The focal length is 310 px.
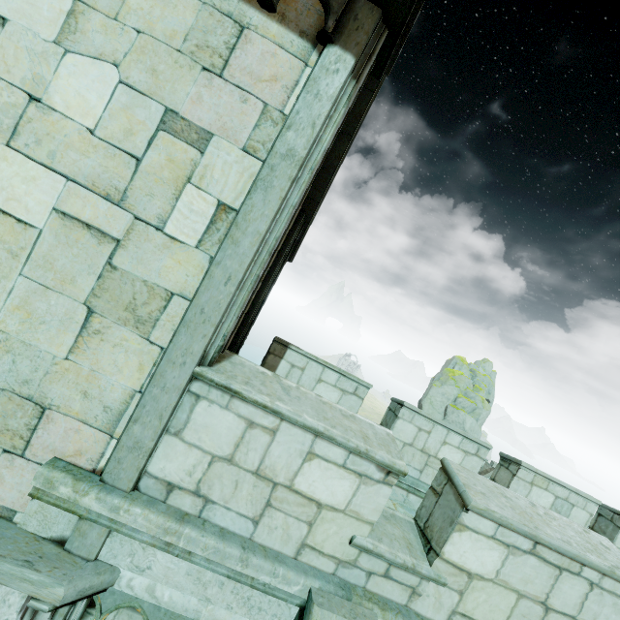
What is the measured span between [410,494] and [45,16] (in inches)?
339

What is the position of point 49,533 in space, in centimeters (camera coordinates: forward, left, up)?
(268, 225, -193)

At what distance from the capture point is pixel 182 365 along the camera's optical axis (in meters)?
2.67

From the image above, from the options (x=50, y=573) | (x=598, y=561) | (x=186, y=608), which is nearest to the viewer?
(x=50, y=573)

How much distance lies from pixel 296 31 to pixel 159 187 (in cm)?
179

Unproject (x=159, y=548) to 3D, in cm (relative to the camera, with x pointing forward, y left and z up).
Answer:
(267, 130, -206)

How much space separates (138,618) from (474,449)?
20.8ft

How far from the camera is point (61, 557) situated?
8.54 ft

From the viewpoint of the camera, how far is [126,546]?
2.74m

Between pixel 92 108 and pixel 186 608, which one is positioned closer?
pixel 92 108

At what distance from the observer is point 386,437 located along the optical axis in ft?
10.8

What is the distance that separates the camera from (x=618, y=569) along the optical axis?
10.5 feet

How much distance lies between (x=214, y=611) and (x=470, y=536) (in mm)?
2499

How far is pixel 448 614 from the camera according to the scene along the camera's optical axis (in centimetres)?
306

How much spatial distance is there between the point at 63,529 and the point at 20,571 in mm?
333

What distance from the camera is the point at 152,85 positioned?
2.59 m

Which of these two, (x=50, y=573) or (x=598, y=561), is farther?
(x=598, y=561)

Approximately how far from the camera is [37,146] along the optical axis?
254 cm

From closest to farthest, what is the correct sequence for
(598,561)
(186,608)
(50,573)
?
(50,573) → (186,608) → (598,561)

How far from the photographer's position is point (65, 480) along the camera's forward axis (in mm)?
2531

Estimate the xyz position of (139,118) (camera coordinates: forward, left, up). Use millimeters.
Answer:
(2594, 1431, 1601)

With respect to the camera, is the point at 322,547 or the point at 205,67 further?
the point at 322,547

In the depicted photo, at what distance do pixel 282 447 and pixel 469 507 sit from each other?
74.6 inches
